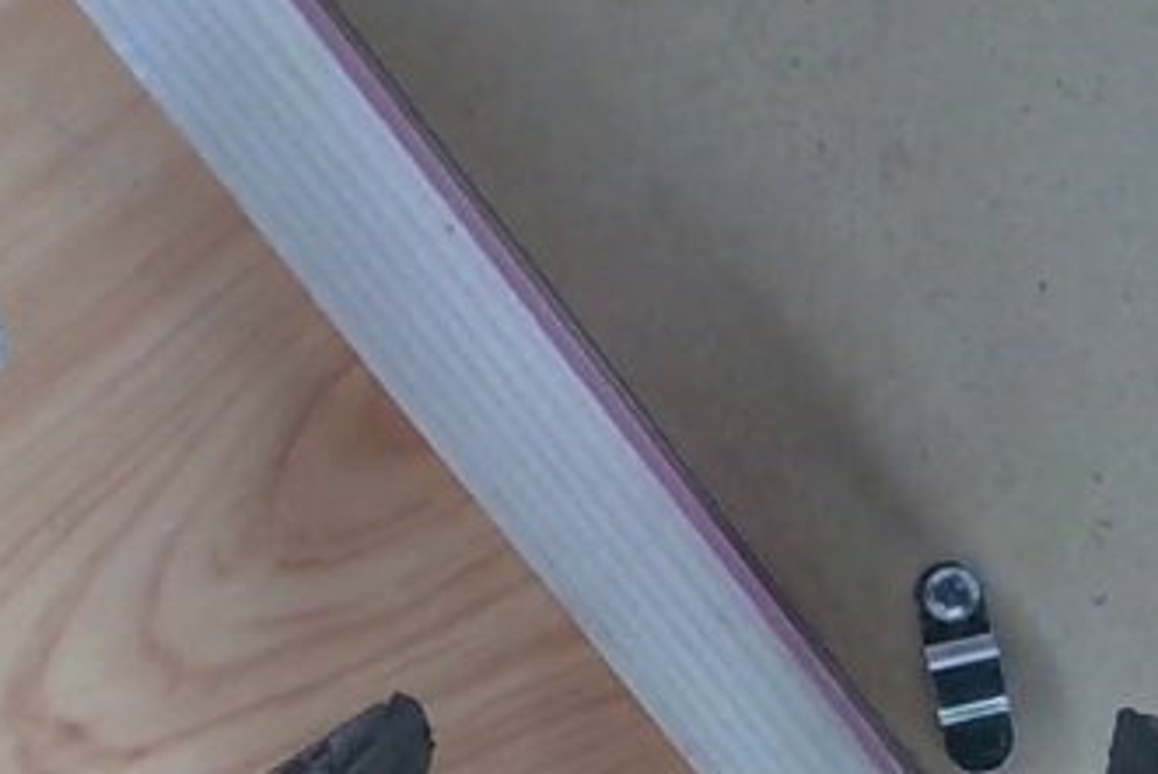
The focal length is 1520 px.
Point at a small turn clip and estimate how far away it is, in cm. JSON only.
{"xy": [967, 667], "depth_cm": 16.3}
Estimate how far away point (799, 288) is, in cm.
15.8
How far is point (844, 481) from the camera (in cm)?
16.4
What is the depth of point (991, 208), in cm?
15.5
